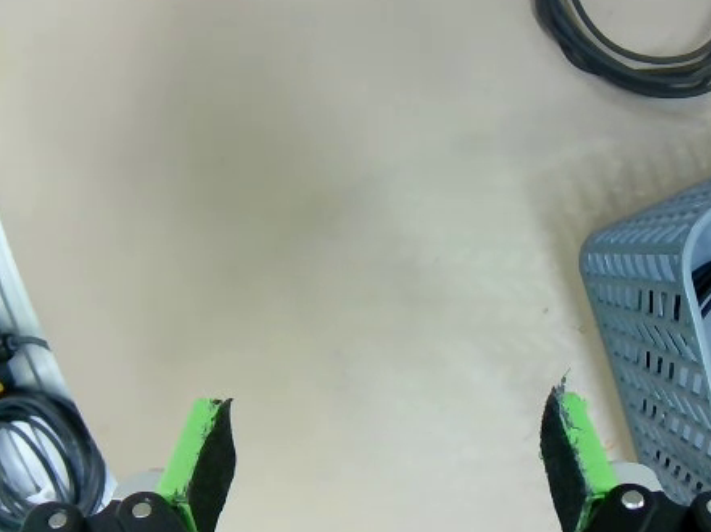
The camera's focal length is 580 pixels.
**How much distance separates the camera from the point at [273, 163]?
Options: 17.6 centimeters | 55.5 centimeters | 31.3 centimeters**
31.3 centimeters

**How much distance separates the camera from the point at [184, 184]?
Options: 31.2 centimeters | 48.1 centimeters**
31.2 centimeters

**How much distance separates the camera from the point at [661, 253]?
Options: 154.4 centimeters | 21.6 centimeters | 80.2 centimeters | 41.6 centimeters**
21.6 centimeters

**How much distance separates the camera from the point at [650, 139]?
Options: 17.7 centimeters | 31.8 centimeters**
31.8 centimeters

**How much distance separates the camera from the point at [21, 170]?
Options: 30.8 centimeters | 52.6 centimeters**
30.8 centimeters

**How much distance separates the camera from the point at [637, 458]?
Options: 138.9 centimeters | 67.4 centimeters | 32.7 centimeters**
32.7 centimeters

